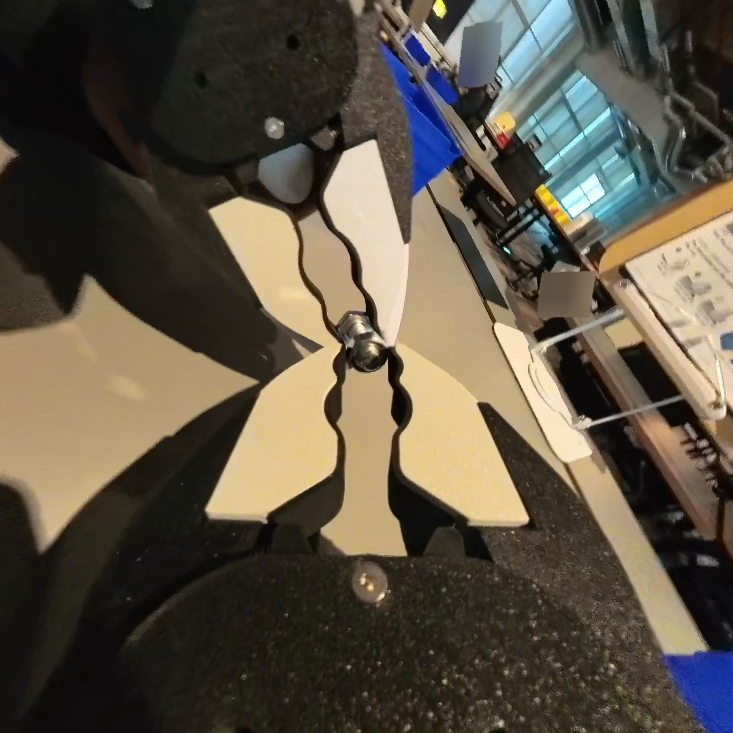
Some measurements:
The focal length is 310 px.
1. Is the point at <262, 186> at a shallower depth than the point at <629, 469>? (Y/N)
Y.
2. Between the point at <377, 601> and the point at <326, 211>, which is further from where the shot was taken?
The point at <326, 211>.
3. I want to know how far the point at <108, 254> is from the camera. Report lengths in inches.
Roughly 6.6 inches.
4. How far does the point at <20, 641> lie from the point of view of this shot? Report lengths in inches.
Roughly 3.7 inches.
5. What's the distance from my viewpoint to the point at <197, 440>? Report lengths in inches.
Roughly 6.0 inches.
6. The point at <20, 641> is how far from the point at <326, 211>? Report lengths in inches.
Roughly 6.9 inches.
